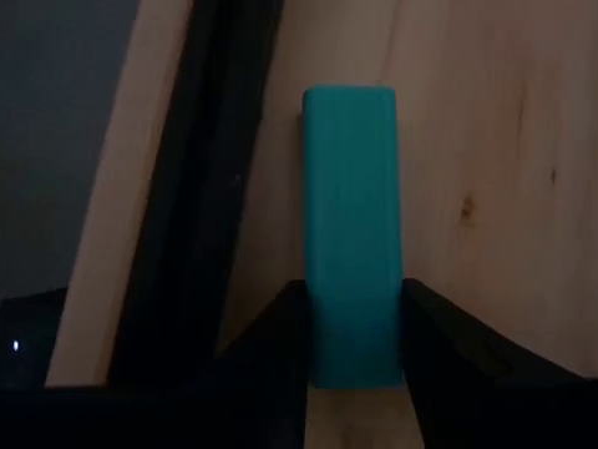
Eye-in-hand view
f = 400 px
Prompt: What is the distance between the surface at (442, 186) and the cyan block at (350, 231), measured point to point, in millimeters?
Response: 34 mm

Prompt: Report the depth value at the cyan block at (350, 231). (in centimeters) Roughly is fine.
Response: 10 cm

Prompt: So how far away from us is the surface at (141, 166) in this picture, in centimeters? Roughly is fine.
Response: 9 cm

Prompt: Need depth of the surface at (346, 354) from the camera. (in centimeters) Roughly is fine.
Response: 9 cm

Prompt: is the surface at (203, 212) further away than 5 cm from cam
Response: yes

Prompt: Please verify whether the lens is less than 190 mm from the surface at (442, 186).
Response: yes

